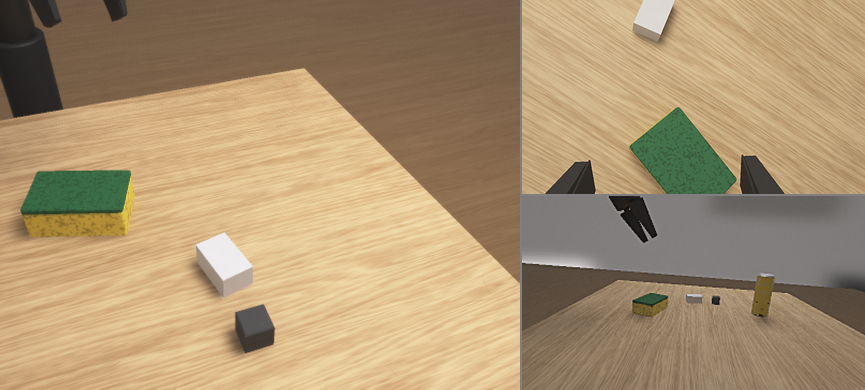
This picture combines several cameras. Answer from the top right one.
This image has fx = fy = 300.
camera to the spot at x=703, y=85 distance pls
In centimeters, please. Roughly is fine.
37 centimeters.
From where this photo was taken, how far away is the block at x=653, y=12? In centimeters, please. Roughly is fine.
34 centimeters.
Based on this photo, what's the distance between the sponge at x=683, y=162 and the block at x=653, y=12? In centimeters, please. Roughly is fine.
17 centimeters.
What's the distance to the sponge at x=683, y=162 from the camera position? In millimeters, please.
312 millimeters.
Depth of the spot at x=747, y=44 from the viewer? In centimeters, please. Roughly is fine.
40 centimeters.
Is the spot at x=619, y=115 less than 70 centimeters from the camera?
Yes.
